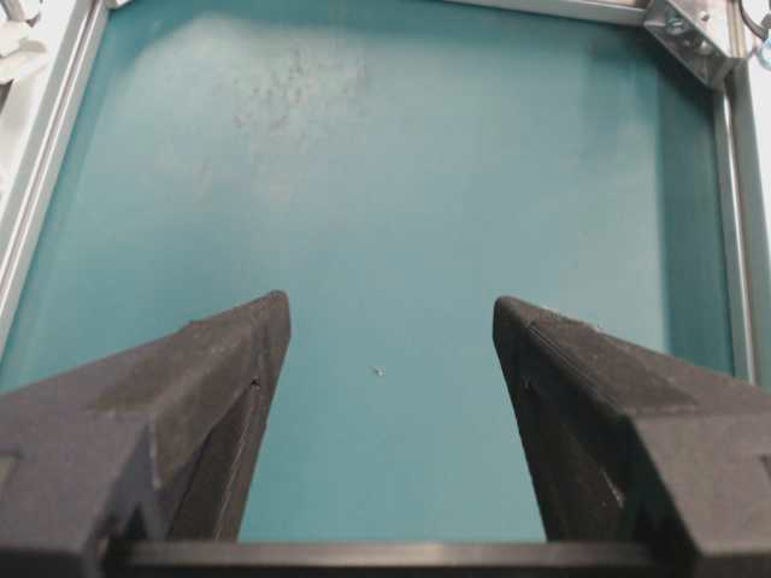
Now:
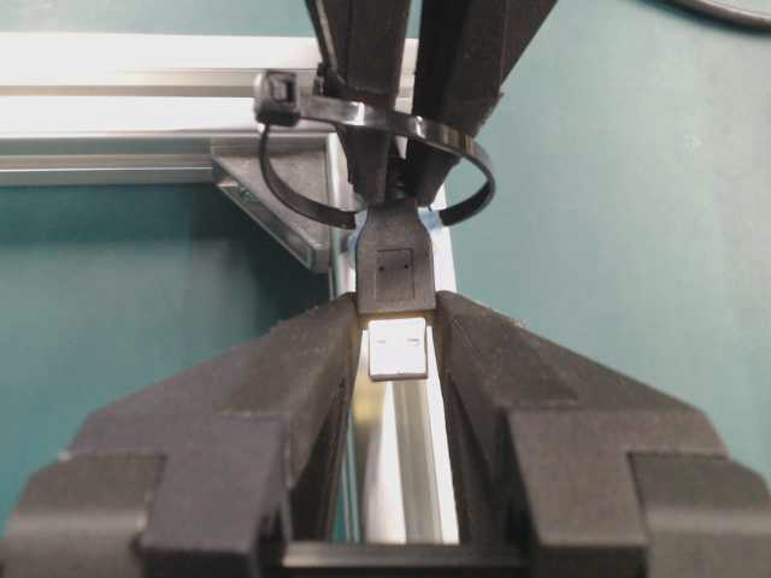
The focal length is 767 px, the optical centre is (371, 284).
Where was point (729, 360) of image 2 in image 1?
out of view
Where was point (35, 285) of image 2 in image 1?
[517, 69]
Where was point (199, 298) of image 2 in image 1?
[624, 94]
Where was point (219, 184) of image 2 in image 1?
[647, 23]
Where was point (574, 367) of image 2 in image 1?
on the gripper
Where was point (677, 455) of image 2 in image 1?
on the gripper
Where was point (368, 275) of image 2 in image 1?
out of view
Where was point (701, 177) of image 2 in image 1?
out of view
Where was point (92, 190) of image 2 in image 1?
[552, 19]
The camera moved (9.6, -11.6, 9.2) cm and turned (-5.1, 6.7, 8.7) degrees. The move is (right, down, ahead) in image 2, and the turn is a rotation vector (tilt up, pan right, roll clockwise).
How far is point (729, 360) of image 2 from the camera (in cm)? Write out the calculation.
In image 1: out of view, so can't triangulate
Estimated depth ≈ 22.5 cm
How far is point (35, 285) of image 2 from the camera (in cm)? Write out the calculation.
In image 1: (517, 69)
Lens distortion: small
Corrected for the turn = (517, 69) rotated by (5.1, -6.7, -8.7) degrees = (389, -17)
Shift in x = 389 - 35 = 354 px
Pixels from centre = 389 - 371 = 18 px
Depth = (focal length · move right - pixels from centre · move ahead) / shift = (767 · 9.6 - 18 · 9.2) / 354 = (7363.2 - 165.6) / 354 = 7197.6 / 354 = 20.3 cm
